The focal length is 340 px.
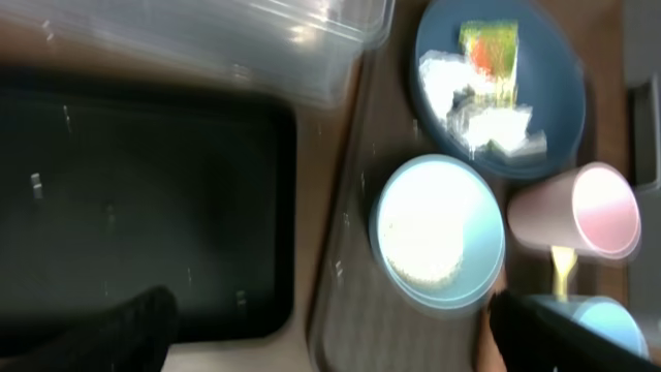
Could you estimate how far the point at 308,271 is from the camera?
284 millimetres

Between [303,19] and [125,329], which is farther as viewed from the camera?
[303,19]

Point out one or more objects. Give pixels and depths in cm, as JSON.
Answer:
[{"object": "bowl", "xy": [439, 234], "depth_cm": 31.4}]

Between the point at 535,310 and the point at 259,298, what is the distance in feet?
0.74

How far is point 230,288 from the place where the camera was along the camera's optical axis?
0.26 meters

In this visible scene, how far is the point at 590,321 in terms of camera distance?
0.900ft

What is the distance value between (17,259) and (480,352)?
376mm

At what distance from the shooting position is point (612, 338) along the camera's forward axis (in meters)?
0.28

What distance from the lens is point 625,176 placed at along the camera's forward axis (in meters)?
0.41

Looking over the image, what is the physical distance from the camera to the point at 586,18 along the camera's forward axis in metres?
0.45

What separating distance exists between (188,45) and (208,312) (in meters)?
0.22

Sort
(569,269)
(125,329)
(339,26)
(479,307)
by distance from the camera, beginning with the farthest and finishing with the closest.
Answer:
1. (569,269)
2. (479,307)
3. (339,26)
4. (125,329)

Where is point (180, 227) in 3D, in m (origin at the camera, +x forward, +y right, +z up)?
(0.260, -0.119, -0.032)

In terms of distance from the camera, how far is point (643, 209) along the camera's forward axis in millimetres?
385

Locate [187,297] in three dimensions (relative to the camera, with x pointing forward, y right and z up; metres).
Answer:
(0.253, -0.110, -0.084)

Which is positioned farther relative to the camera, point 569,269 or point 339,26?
point 569,269

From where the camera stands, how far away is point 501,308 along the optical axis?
0.302ft

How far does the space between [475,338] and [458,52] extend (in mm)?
294
